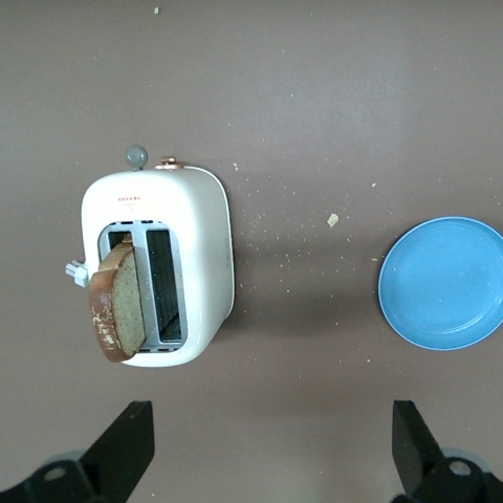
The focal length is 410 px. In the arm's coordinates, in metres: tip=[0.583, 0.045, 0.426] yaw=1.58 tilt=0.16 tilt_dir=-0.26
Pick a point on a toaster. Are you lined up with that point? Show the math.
Toaster: at (161, 267)
Where the gripper would land: (305, 226)
Error right in the image ≈ -0.165 m
Error up in the image ≈ -0.024 m
Image right, in the arm's axes = (cos(yaw), sin(yaw)) = (cos(1.58), sin(1.58)) = (-0.009, 1.000)
Image up, in the arm's axes = (-sin(yaw), cos(yaw)) = (-1.000, -0.009)
Move = error right × image right + error up × image up = -0.165 × (-0.009, 1.000) + (-0.024) × (-1.000, -0.009) = (0.025, -0.165) m
New position = tip + move = (0.583, 0.045) + (0.025, -0.165) = (0.608, -0.120) m
Length of the move = √(0.025² + (-0.165)²) = 0.167 m
Lined up (within 0.02 m)? 0.167 ≥ 0.02, so no
